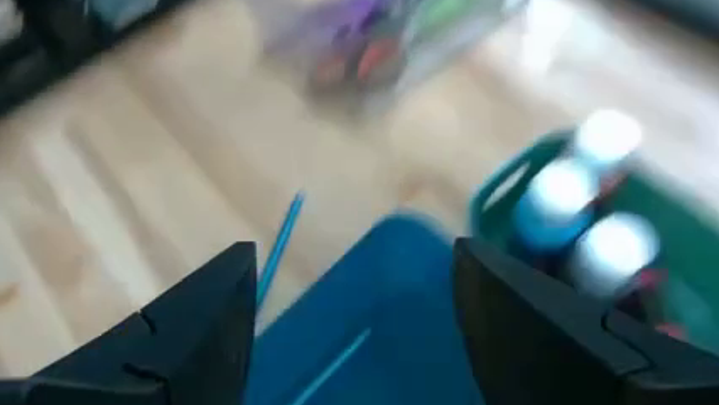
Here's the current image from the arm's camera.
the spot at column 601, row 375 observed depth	6.5 centimeters
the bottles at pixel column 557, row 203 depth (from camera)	26.7 centimeters
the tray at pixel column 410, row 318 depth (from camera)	34.6 centimeters
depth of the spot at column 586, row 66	44.0 centimeters
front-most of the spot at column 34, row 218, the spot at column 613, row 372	the spot at column 613, row 372
